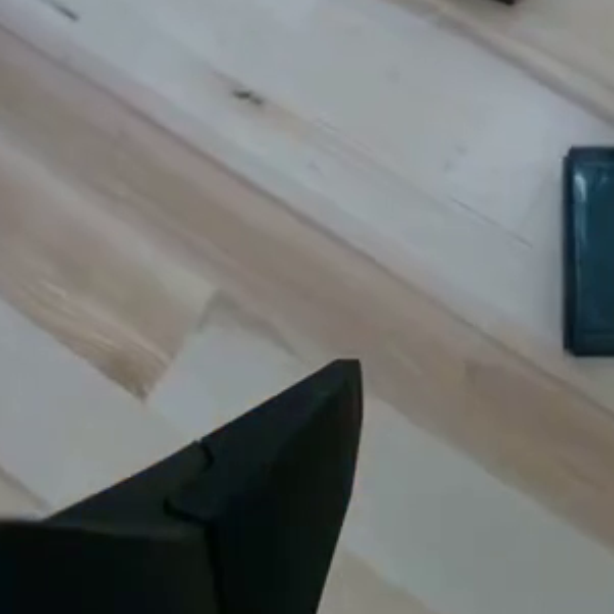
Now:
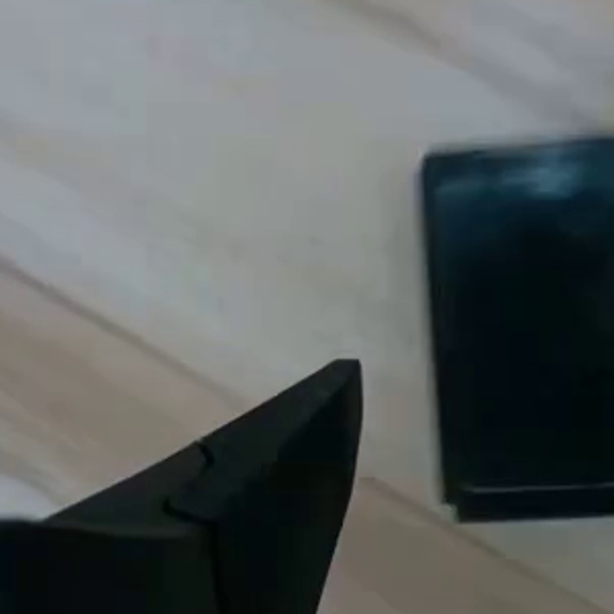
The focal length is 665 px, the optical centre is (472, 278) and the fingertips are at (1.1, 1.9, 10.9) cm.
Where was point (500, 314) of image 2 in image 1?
[607, 240]
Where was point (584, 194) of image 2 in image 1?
out of view
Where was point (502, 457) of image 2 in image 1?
[604, 318]
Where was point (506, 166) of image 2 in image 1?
out of view
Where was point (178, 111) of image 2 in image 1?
[401, 115]
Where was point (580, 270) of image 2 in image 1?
out of view
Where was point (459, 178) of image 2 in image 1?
[588, 163]
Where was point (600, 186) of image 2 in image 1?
out of view
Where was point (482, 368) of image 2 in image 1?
[595, 268]
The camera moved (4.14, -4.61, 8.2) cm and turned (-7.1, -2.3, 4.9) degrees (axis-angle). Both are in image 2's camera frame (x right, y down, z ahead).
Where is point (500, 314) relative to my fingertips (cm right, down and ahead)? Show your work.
Same point in image 1: (607, 240)
Lens distortion: small
With the camera's turn undone = (607, 240) rotated by (7.1, 2.3, -4.9) degrees = (630, 143)
Shift in y = 143 − 314 = -171 px
Pixels from centre = 143 − 278 = -135 px
Depth = (focal length × move down − pixels from centre × move ahead) ÷ shift = (665 × (-4.61) − (-135) × 8.2) ÷ (-171) = (-3065.65 − (-1107)) ÷ (-171) = -1958.65 ÷ (-171) = 11.5 cm
Right of the camera = (x − centre x) × depth ÷ focal length = (500 − 472) × 11.5 ÷ 665 = 0.5 cm
Down from the camera = (y − centre y) × depth ÷ focal length = (314 − 278) × 11.5 ÷ 665 = 0.6 cm
From the fingertips = (right, down, depth) − fingertips = (0.5, 0.6, 11.5) − (1.1, 1.9, 10.9) = (-0.6, -1.3, 0.6) cm
Between the fingers? maybe
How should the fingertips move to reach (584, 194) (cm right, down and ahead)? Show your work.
Same point in image 1: out of view, so can't triangulate
Depth by eye ≈ 11.0 cm
Right of the camera = (x − centre x) × depth ÷ focal length = (584 − 472) × 11.0 ÷ 665 = 1.9 cm
Down from the camera = (y − centre y) × depth ÷ focal length = (194 − 278) × 11.0 ÷ 665 = -1.4 cm
From the fingertips = (right, down, depth) − fingertips = (1.9, -1.4, 11.0) − (1.1, 1.9, 10.9) = (0.8, -3.3, 0.1) cm
Between the fingers? no
